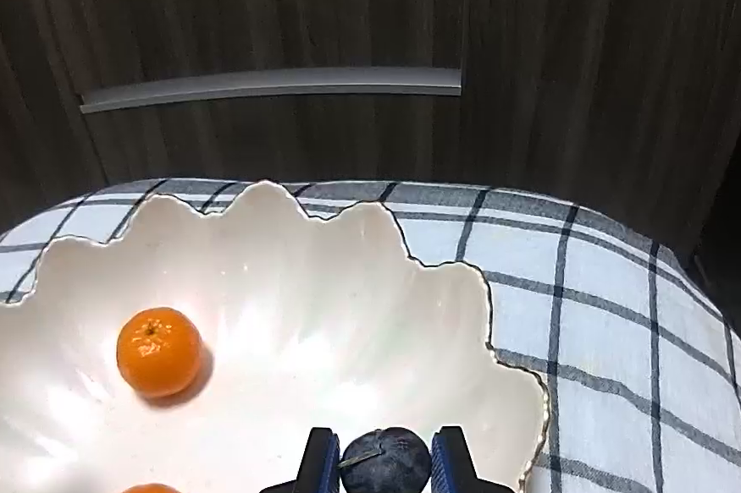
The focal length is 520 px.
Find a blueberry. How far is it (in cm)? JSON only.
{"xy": [388, 473], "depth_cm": 11.0}
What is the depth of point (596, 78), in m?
0.598
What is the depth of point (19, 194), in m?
0.825
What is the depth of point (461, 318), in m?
0.215
